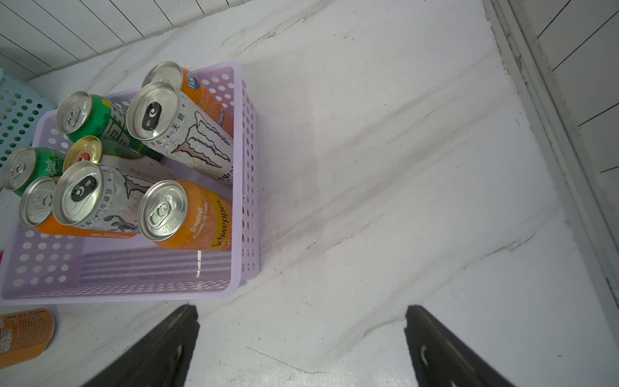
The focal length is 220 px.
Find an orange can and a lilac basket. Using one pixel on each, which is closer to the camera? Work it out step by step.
Orange can: at (183, 214), depth ≈ 19.6 cm
Lilac basket: at (54, 269), depth ≈ 31.9 cm
Compare the depths: 19.6 < 31.9
Closer to the camera: orange can
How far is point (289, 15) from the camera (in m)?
0.378
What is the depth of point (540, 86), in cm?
27.1
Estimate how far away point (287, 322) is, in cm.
26.1
